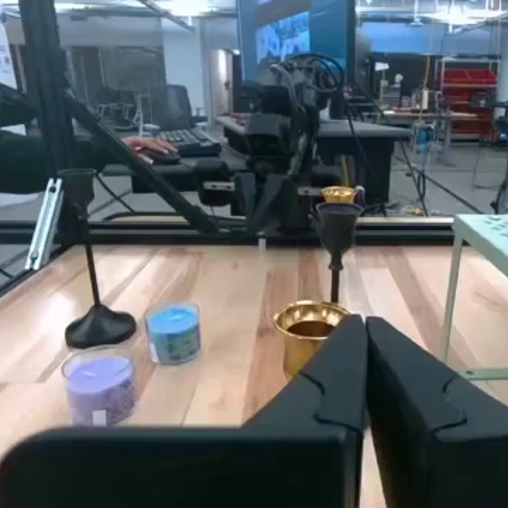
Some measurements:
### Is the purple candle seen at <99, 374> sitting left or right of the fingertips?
left

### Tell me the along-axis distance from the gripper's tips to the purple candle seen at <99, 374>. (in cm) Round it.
20

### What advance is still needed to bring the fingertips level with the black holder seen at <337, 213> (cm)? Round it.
20

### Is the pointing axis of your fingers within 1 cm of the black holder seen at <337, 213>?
No.

